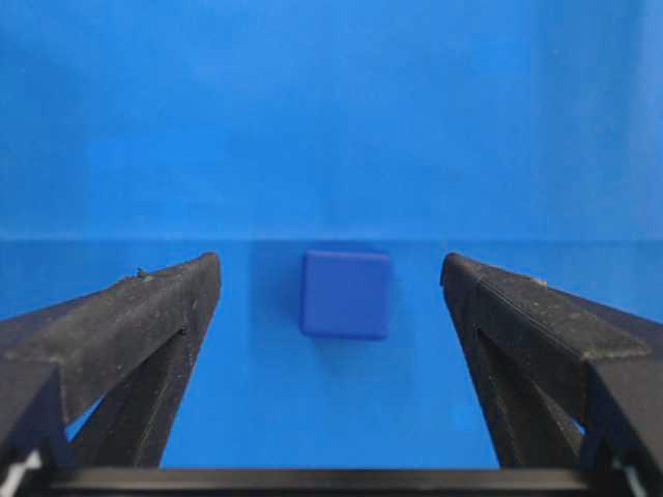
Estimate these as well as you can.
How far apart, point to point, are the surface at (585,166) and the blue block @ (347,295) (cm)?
Straight-line distance, the surface at (585,166) to the blue block @ (347,295): 14.5 cm.
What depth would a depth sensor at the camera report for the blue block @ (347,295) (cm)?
In camera coordinates, the blue block @ (347,295) has a depth of 30.2 cm.
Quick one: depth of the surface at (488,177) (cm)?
The camera's distance to the surface at (488,177) comes out to 34.2 cm.
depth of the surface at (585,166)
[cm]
In this image, the depth of the surface at (585,166) is roughly 34.0 cm.
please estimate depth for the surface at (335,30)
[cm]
The camera sees the surface at (335,30) at a depth of 34.8 cm.
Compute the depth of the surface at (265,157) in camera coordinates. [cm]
The surface at (265,157) lies at roughly 34.6 cm from the camera.
